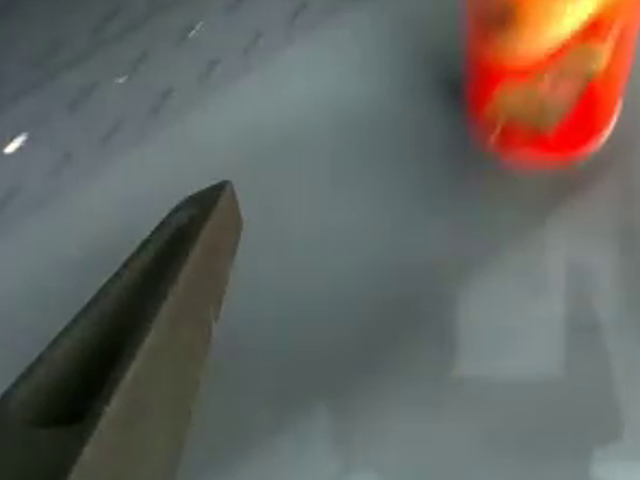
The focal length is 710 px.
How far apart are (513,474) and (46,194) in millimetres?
244

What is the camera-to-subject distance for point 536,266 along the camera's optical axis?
10.69 inches

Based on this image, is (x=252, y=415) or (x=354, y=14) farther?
(x=354, y=14)

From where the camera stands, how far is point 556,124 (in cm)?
27.1

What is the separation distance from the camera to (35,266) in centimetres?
33.8

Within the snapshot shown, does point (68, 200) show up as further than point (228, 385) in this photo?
Yes

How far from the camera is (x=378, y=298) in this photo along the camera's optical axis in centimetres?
28.4

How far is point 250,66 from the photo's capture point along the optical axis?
1.189ft

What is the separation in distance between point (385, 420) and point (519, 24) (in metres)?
0.149

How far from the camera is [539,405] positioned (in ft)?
0.808

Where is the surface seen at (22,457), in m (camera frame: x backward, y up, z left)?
(-0.082, -0.023, 0.030)

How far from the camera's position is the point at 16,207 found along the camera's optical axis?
351mm

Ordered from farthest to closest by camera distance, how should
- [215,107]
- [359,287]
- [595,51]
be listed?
[215,107] → [359,287] → [595,51]

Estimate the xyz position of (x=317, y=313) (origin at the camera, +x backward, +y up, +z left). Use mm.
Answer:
(-289, -30, 0)

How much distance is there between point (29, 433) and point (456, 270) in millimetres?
214

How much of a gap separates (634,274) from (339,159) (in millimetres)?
139

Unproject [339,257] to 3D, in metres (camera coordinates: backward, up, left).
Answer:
(-0.298, -0.007, -0.009)

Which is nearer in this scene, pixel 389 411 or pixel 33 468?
pixel 33 468

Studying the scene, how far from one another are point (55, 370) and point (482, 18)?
0.198 meters

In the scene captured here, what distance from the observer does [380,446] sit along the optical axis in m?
0.256

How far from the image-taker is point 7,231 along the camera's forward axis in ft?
1.158

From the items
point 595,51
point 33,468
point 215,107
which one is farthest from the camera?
point 215,107

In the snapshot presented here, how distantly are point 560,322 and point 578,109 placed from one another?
0.274 feet
